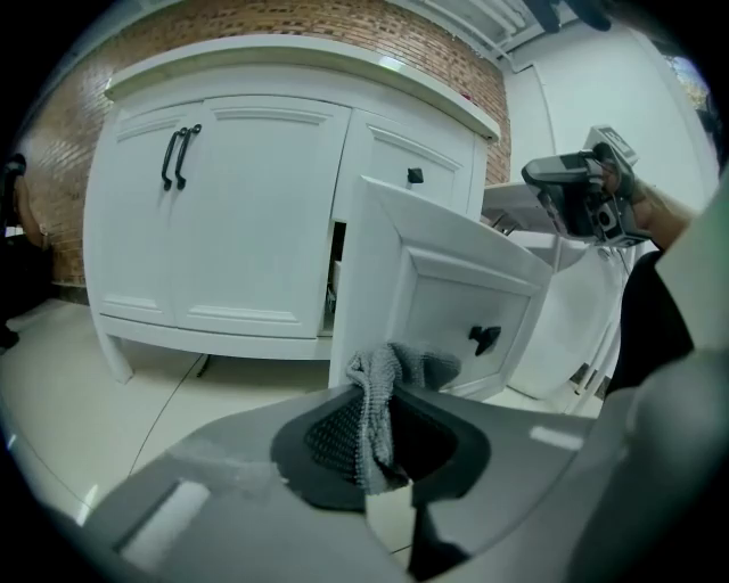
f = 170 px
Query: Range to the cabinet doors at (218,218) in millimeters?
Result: 219 mm
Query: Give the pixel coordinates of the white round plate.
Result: There isn't a white round plate in this view.
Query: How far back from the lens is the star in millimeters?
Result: I can't find the star in this picture.
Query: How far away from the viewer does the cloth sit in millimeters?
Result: 86 mm
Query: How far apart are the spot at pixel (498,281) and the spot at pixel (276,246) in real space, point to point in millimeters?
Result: 314 mm
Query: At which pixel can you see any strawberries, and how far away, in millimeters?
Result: I don't see any strawberries in this image.
